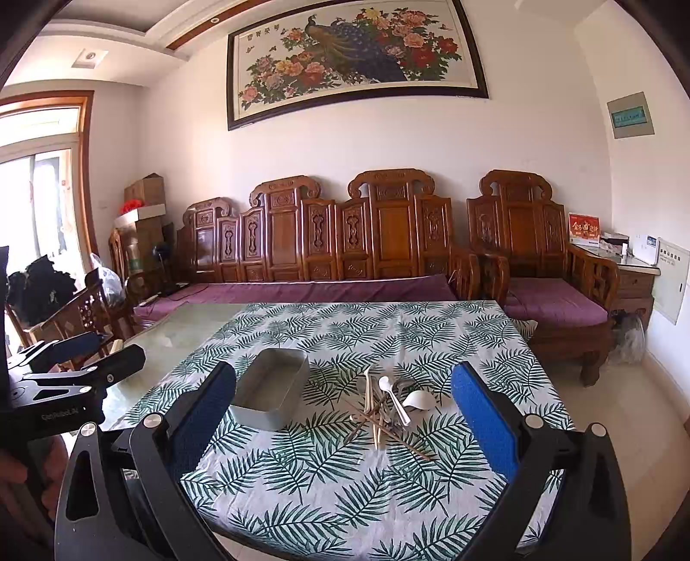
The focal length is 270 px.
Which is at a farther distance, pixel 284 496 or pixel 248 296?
pixel 248 296

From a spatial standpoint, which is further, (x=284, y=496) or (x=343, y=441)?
(x=343, y=441)

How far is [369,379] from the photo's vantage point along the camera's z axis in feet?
1.764

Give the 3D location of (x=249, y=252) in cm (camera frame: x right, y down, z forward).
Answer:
(-66.0, -27.1, 176.6)

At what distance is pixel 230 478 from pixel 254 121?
1.978m

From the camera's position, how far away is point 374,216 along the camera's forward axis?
153.3 centimetres

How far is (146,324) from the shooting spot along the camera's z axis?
57.29 inches

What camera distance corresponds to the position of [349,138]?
1471mm

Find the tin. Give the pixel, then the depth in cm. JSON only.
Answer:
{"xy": [272, 395], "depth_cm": 53.1}

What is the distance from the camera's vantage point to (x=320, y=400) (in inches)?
20.13

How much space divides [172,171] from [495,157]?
2504 mm

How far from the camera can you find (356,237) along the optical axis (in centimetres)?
157.6

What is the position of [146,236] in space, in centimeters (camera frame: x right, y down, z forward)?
(-159.9, -44.4, 169.0)

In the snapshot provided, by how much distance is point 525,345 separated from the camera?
1.887 ft

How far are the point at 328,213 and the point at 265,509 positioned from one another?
154.6cm

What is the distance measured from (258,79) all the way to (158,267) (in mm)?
1622

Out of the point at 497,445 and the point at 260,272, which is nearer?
the point at 497,445

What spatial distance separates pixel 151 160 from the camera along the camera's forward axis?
1816 mm
